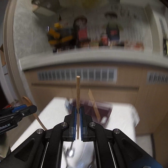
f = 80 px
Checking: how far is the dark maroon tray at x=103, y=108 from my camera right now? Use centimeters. 32.3 centimeters
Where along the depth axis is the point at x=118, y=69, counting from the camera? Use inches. 15.6 inches
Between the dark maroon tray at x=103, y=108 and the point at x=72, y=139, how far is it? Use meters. 0.282 meters
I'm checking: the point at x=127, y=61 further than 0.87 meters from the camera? no
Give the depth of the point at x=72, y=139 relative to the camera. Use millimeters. 63 millimeters
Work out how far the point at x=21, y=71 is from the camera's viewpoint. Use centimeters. 57.6 centimeters
